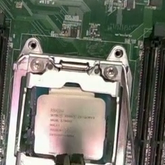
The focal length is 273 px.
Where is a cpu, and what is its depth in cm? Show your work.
Location: (69, 123)
Endpoints: (35, 118), (105, 125)
Apparent size = sqrt((105 - 35)^2 + (125 - 118)^2) = 70 px
Actual size ≈ 4.5 cm
Depth = focal length * actual size / apparent size = 273 * 4.5 / 70 = 17.6 cm
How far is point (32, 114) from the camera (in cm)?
17.3
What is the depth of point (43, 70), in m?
0.173
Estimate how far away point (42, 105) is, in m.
0.170
